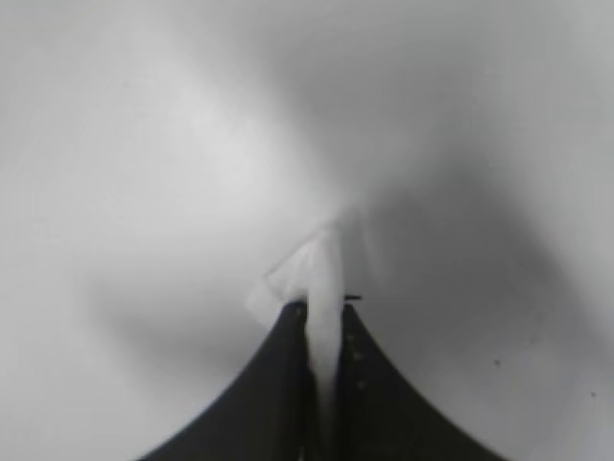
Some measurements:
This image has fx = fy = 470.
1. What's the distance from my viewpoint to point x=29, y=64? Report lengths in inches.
4.6
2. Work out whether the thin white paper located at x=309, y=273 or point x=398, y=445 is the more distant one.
thin white paper located at x=309, y=273
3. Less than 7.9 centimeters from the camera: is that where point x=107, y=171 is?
No
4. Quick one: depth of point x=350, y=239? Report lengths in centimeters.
12.7
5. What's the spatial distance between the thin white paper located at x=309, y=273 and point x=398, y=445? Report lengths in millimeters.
63
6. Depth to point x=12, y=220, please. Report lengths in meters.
0.130
